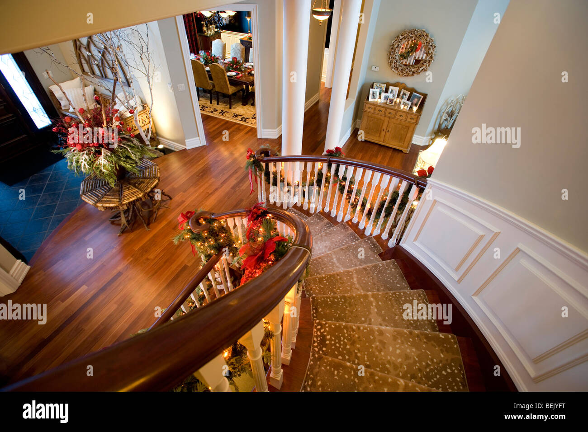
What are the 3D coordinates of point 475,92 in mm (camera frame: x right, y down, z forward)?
(1158, -786, 1716)

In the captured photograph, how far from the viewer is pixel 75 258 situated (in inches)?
135

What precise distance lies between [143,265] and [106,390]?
3.47 meters

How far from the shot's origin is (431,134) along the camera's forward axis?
6184 mm

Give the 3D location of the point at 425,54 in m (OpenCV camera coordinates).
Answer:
(2.55, -3.11, 5.20)

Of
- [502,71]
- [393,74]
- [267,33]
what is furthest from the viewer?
[393,74]

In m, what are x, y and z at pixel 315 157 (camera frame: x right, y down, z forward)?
(0.24, -0.65, 2.98)

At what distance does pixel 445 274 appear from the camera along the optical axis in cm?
227

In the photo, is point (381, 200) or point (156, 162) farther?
point (156, 162)

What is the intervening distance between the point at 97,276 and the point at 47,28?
362 cm

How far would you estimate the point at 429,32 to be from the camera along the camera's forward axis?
16.5 feet

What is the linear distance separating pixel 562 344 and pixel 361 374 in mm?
1097

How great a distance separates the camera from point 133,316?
292cm

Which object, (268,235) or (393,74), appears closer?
(268,235)

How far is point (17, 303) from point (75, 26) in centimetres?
388

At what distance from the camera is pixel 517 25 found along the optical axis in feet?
4.80

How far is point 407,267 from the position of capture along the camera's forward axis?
254 cm

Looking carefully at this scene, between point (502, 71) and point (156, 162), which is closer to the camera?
point (502, 71)

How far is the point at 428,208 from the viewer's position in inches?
89.3

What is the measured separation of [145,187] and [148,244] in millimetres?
779

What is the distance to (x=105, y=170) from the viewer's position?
327cm

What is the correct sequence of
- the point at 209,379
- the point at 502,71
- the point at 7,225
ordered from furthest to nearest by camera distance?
the point at 7,225 → the point at 502,71 → the point at 209,379

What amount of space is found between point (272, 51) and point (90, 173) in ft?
12.1
